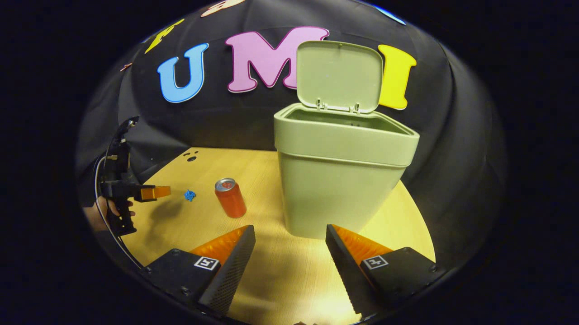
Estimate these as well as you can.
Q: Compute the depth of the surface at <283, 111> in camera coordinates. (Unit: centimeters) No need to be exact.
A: 20 cm.
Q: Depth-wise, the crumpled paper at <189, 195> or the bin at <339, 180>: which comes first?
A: The bin.
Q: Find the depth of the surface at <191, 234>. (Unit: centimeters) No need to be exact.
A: 28 cm.
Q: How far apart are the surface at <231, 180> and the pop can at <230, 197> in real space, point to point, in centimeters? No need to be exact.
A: 5 cm.
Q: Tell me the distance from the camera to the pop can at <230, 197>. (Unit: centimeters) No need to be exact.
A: 31 cm.
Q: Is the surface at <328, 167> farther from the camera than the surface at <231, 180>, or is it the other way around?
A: The surface at <231, 180>.
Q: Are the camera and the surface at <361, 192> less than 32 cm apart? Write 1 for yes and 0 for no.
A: 1
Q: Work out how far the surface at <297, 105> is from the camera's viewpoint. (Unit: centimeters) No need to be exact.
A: 28 cm.
